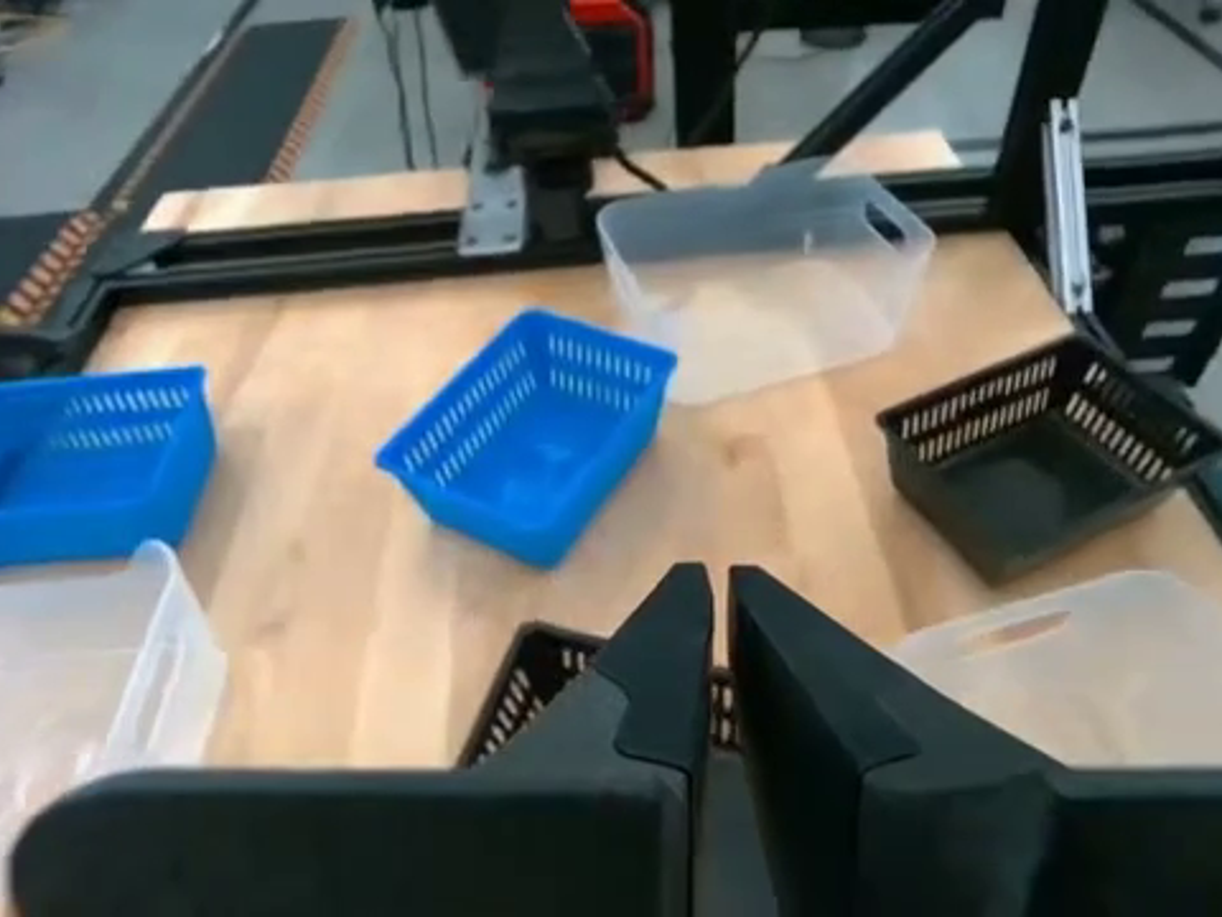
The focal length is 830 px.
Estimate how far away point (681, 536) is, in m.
0.47
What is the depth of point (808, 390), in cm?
54.6
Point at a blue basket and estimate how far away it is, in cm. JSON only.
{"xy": [510, 457], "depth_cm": 51.7}
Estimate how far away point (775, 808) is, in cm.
8.3
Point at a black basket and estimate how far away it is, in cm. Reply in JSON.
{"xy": [1039, 447], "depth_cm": 49.8}
